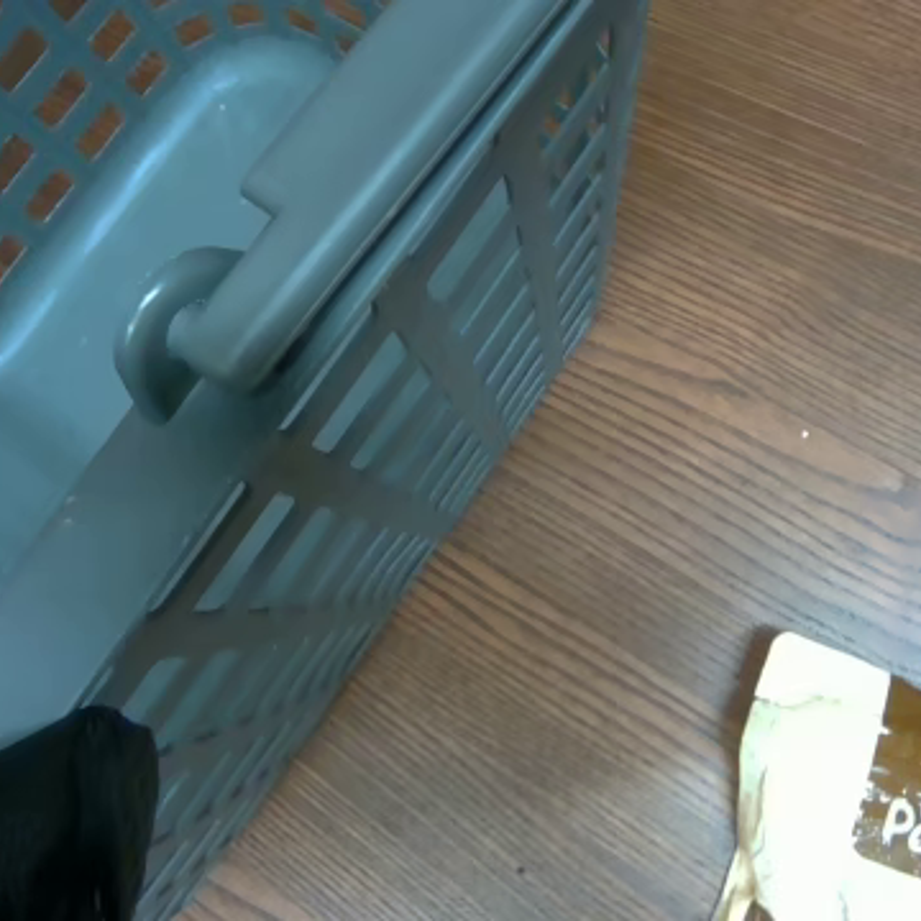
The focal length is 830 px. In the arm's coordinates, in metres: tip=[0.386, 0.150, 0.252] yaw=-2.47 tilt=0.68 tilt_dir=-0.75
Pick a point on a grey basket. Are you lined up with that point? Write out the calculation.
Grey basket: pixel (88, 385)
Spot straight below the gripper: (603, 676)
Gap right in the picture ~ -0.233 m
Gap up in the picture ~ 0.124 m
Picture right, in the arm's axes = (cos(yaw), sin(yaw)) = (cos(-2.47), sin(-2.47)) = (-0.783, -0.622)
Picture up, in the arm's axes = (-sin(yaw), cos(yaw)) = (0.622, -0.783)
Move = gap right * picture right + gap up * picture up = -0.233 * (-0.783, -0.622) + 0.124 * (0.622, -0.783) = (0.260, 0.048) m
Target = tip + move = (0.386, 0.150) + (0.260, 0.048) = (0.646, 0.198) m
Distance to move = sqrt(0.260**2 + 0.048**2) = 0.264 m
Lined up (within 0.02 m)? 0.264 >= 0.02, so no
